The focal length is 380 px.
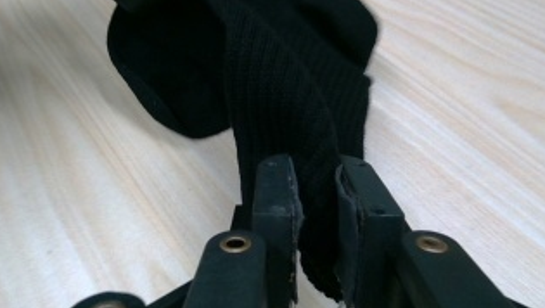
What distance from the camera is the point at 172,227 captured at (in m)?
0.161

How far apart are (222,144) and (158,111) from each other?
1.48 inches

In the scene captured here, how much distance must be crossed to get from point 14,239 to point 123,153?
58mm

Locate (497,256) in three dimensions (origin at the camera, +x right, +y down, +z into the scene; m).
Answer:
(0.089, 0.041, 0.146)

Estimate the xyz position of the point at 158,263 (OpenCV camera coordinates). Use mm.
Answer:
(-46, 45, 153)

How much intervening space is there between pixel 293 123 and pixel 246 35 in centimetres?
3.0

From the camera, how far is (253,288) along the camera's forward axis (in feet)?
0.196

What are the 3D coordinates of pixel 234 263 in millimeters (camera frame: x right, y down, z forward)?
(-7, 19, 65)

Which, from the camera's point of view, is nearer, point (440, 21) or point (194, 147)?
point (194, 147)

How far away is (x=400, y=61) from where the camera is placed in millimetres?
206

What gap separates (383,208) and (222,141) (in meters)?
0.119

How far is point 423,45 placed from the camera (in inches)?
8.34

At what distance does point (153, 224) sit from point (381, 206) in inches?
4.51

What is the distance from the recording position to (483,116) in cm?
18.3

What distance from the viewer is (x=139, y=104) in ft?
0.657

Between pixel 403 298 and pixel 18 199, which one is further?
pixel 18 199

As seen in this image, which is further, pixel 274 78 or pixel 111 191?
pixel 111 191

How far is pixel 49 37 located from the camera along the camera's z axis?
235 mm

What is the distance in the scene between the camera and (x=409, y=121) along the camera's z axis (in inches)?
7.23

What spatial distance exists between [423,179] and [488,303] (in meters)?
0.118

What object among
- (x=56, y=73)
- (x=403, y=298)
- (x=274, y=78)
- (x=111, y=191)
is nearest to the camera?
(x=403, y=298)

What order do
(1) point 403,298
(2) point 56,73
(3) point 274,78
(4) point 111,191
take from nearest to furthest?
(1) point 403,298, (3) point 274,78, (4) point 111,191, (2) point 56,73

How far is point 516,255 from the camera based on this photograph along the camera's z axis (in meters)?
0.145
